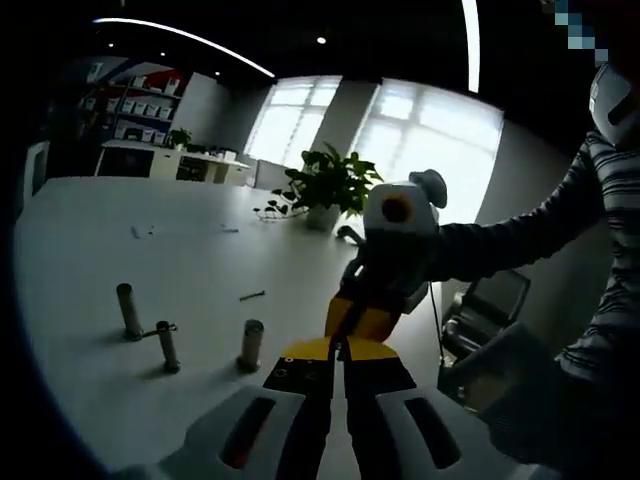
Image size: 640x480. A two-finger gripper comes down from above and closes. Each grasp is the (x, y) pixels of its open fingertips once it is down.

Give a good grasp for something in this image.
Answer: [[227, 338], [274, 351]]

